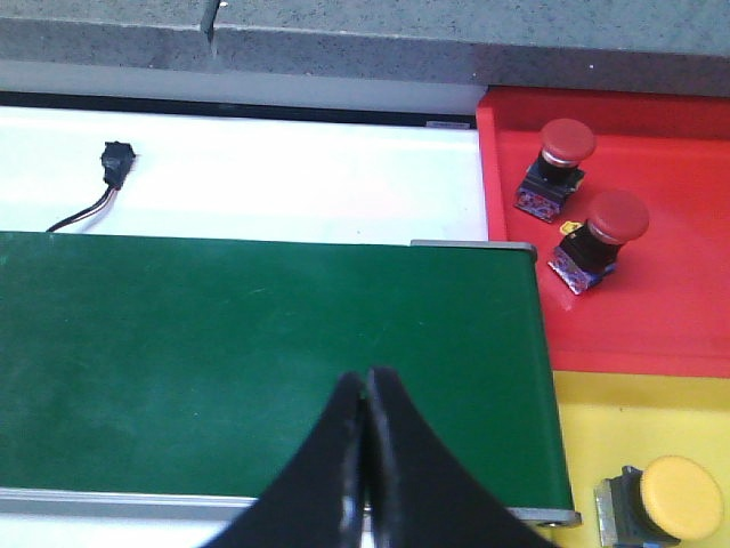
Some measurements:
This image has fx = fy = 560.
If the gripper sweeps from the far left of the camera view to the far right, does it pass the smooth yellow plastic button seen at (680, 493) before or after passing its current position?
Answer: after
Reading the photo left to right like a line of English text, do you come to the red tray seen at (655, 319) after or before the photo's centre?
Answer: after
If you stood in front of the camera looking at it, would the yellow tray seen at (622, 419) be on your left?
Answer: yes
If someone blew on the red tray seen at (655, 319) from the side facing away from the middle of the photo, which way would it drift in the image, right or left?
Answer: left
